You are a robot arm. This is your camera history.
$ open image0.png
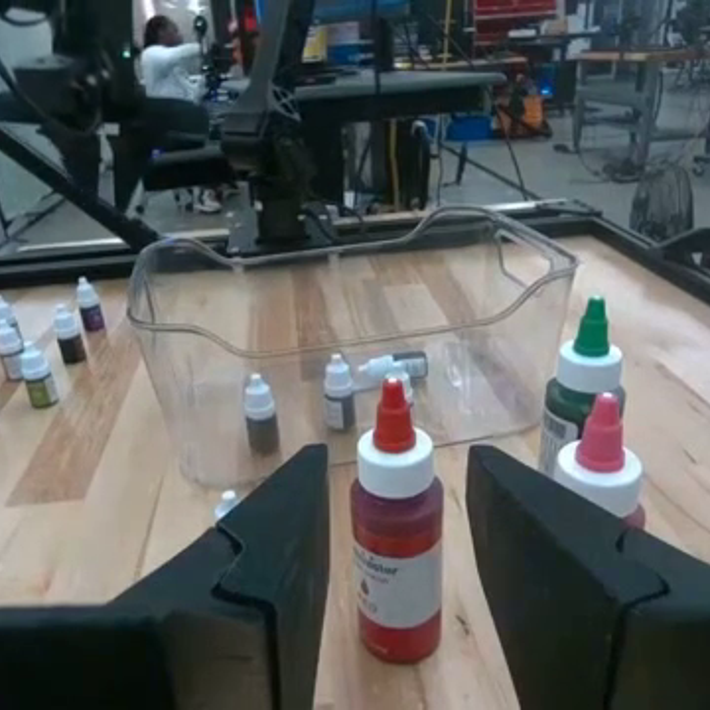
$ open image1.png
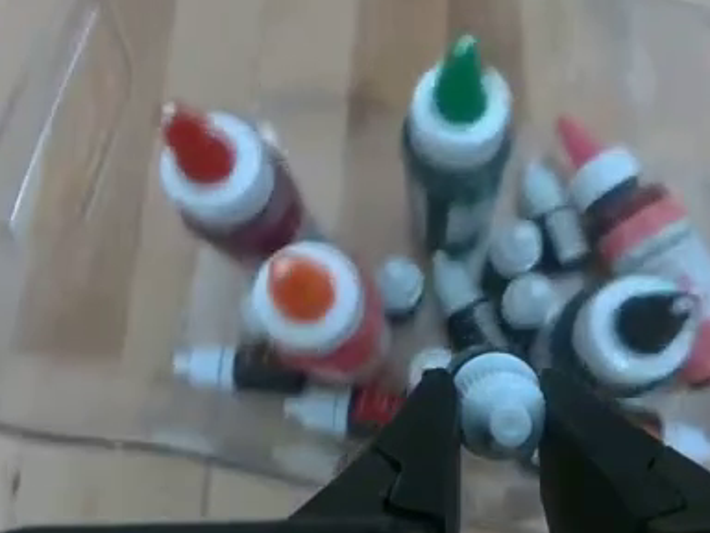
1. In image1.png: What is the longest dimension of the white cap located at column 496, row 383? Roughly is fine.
Somewhere around 18 mm.
